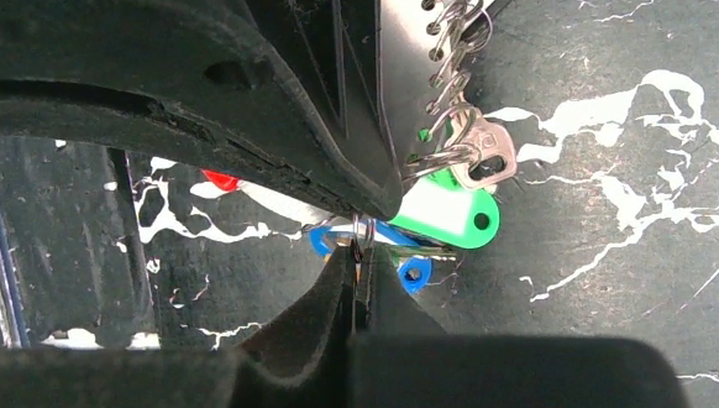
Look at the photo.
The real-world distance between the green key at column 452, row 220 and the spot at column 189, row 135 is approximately 4.3 in.
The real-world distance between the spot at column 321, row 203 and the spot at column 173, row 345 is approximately 5.6 in.
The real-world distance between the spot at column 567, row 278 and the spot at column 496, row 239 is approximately 1.1 in.
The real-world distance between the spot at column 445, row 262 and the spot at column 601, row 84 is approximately 3.2 in.
